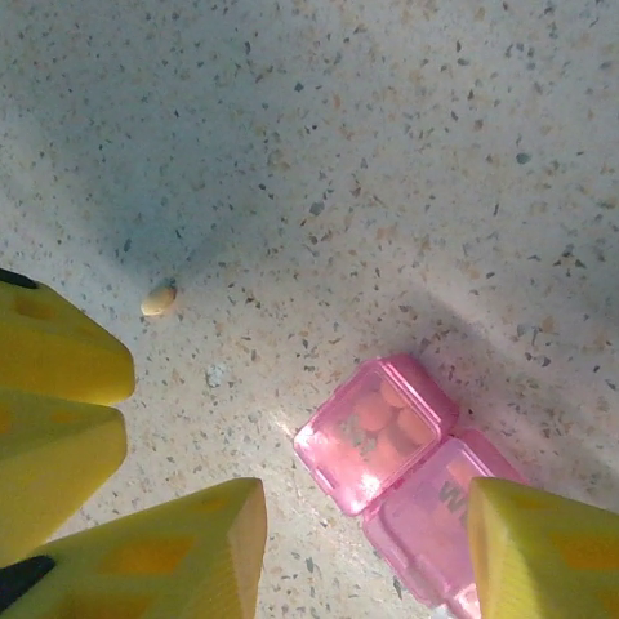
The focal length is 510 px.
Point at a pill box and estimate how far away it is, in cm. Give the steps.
Position in the image: (388, 418)
Edges: (316, 480), (431, 378)
Size in the image = √((431 − 316)² + (480 − 378)²) = 154 px
Physical size ≈ 4.2 cm
Distance from the camera = focal length × physical size / size in the image = 510 × 4.2 / 154 = 13.9 cm
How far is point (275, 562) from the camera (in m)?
0.18
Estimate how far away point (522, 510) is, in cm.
7.5
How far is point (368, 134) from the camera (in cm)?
15.1
